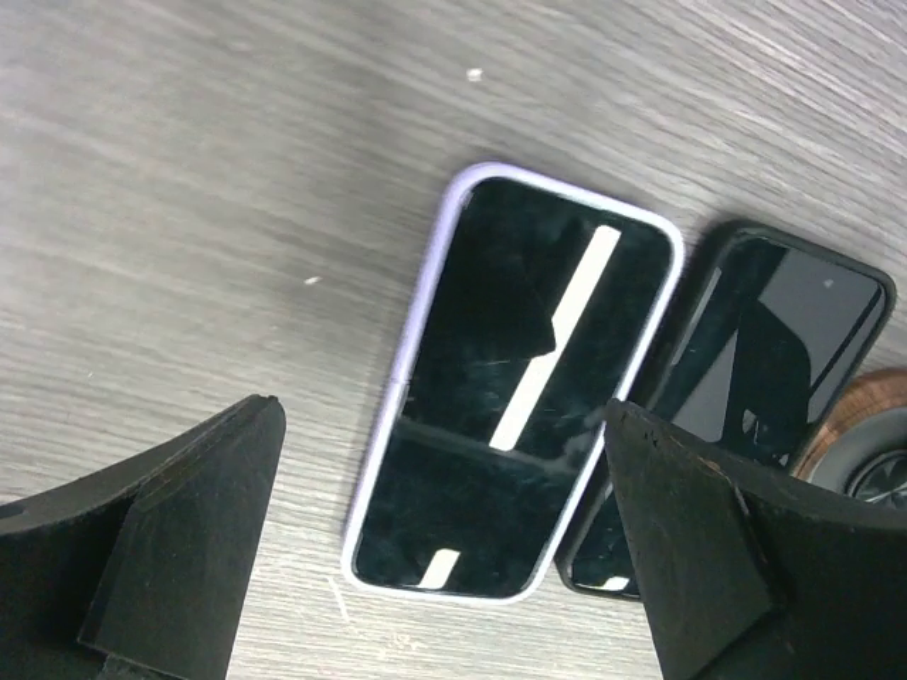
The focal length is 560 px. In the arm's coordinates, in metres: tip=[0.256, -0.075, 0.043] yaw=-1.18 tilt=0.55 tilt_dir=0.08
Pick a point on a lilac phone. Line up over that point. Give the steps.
Lilac phone: pixel (517, 383)
Where the gripper would land: (427, 374)
Offset right in the picture ≈ 0.029 m
Offset up in the picture ≈ -0.004 m
Picture right, in the arm's axes = (cos(yaw), sin(yaw)) = (cos(-1.18), sin(-1.18)) = (0.381, -0.925)
Picture up, in the arm's axes = (-sin(yaw), cos(yaw)) = (0.925, 0.381)
Move = offset right · picture right + offset up · picture up = 0.029 · (0.381, -0.925) + (-0.004) · (0.925, 0.381) = (0.007, -0.028) m
Target = tip + move = (0.256, -0.075) + (0.007, -0.028) = (0.263, -0.103) m
Length of the move = √(0.007² + (-0.028)²) = 0.029 m
Lined up before moving (within 0.02 m)? 0.029 ≥ 0.02, so no
